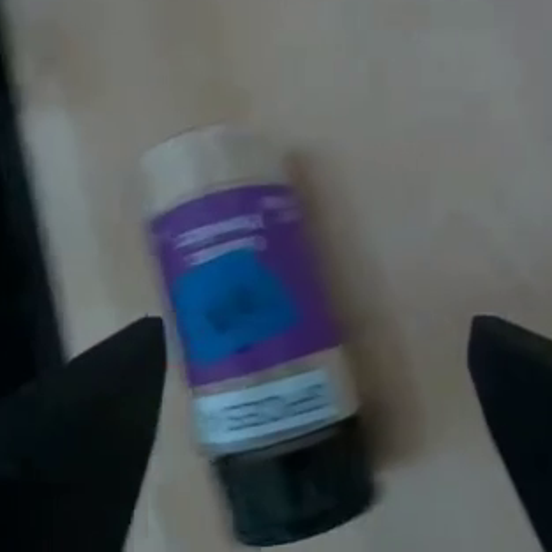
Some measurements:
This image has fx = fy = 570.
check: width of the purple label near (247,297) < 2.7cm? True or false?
false
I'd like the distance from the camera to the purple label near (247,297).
approximately 152mm
